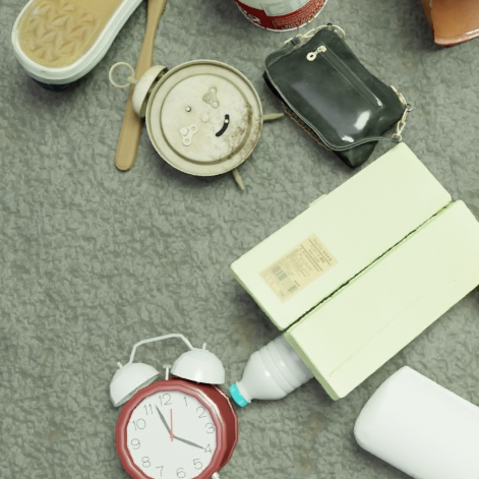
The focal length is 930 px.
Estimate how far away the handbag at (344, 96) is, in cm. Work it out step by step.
Edges: (299, 35), (395, 141)
Actual size: about 11.8 cm
Size in pixels = sqrt((395 - 299)^2 + (141 - 35)^2) = 143 px
Distance = focal length * actual size / size in pixels = 930 * 11.8 / 143 = 76.7 cm
